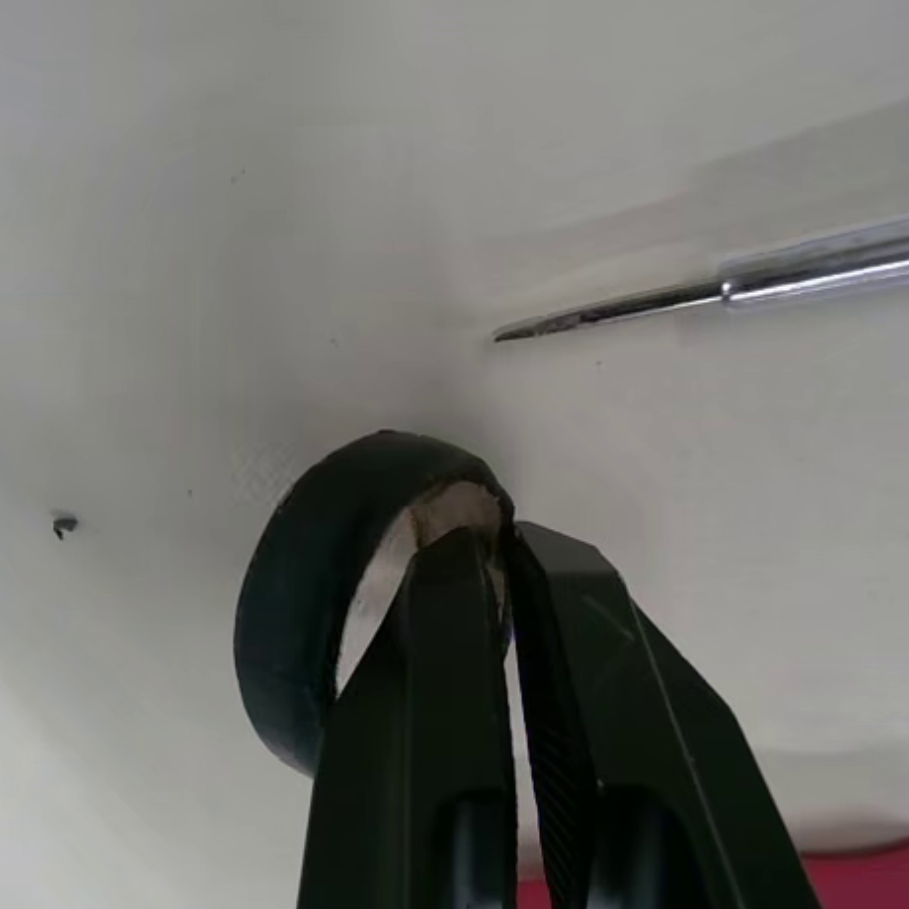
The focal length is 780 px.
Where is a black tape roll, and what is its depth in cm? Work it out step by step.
Location: (330, 522)
Edge pixels: (243, 702), (453, 447)
Apparent size = sqrt((453 - 243)^2 + (702 - 447)^2) = 330 px
True size: about 3.8 cm
Distance = focal length * true size / apparent size = 780 * 3.8 / 330 = 9.0 cm
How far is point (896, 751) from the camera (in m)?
0.110
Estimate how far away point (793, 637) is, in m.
0.105
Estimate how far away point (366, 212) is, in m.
0.089
